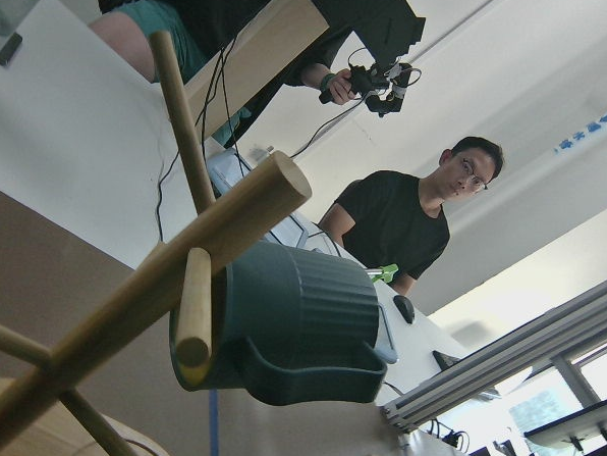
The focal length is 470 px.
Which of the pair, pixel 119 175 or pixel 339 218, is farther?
pixel 339 218

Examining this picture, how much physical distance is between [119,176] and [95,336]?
63.8 centimetres

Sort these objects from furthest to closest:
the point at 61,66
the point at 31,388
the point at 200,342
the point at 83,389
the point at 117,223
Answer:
1. the point at 61,66
2. the point at 117,223
3. the point at 83,389
4. the point at 31,388
5. the point at 200,342

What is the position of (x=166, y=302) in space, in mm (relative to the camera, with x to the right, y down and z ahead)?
(-62, 34, 216)

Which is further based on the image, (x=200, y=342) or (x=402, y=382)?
(x=402, y=382)

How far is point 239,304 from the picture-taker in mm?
218

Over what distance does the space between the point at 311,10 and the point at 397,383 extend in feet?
2.90

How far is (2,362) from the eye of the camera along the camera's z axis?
1.165 feet

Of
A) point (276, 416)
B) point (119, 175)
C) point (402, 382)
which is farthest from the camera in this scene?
point (402, 382)

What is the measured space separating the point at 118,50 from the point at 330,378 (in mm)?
1103

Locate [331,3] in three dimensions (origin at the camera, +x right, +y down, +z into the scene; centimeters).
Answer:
(5.8, -46.2, 98.0)

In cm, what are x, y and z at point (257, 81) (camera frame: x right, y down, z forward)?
(-10.3, -32.7, 105.9)

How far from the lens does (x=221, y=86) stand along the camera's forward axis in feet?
3.47

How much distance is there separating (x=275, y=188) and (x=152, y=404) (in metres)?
0.34

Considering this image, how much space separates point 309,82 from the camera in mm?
1375

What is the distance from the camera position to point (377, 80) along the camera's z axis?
3.899ft

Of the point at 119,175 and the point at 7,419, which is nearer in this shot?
the point at 7,419

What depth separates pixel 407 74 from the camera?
46.12 inches

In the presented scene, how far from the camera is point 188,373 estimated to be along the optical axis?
231 mm

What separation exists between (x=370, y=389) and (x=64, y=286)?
327 millimetres

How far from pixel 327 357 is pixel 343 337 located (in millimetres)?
14

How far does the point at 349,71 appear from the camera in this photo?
1.26 meters

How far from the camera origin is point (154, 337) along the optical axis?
49.9cm
